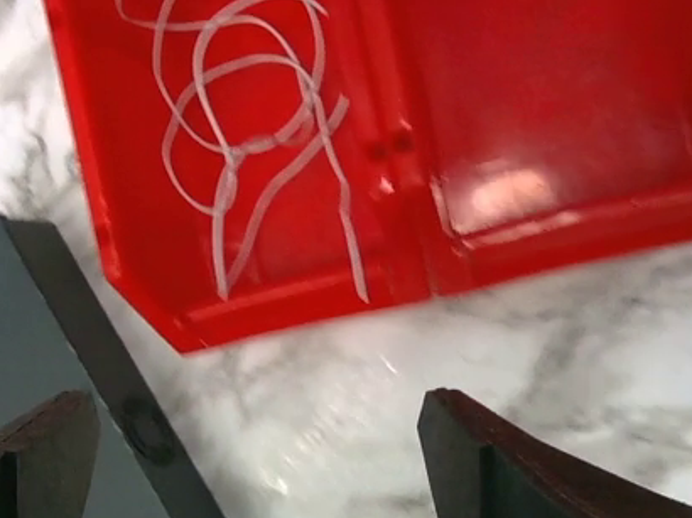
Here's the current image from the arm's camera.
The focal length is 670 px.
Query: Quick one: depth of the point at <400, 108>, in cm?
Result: Looks like 23.0 centimetres.
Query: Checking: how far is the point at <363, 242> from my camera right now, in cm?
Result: Maybe 31.3 centimetres.
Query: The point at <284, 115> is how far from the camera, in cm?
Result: 32.0 centimetres or so.
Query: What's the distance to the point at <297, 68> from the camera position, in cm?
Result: Somewhere near 31.8 centimetres.
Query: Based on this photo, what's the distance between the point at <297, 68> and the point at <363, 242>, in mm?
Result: The distance is about 87 millimetres.
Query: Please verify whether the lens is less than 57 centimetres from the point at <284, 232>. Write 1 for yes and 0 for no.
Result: 1
